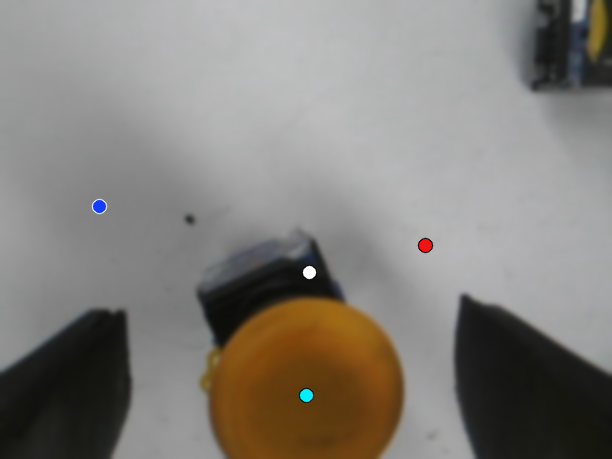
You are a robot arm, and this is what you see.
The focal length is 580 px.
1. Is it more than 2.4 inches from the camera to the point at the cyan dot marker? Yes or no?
Yes.
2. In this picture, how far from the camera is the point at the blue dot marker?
~7 inches.
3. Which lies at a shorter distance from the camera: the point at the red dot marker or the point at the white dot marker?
The point at the white dot marker.
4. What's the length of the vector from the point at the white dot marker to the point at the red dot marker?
~2 inches.
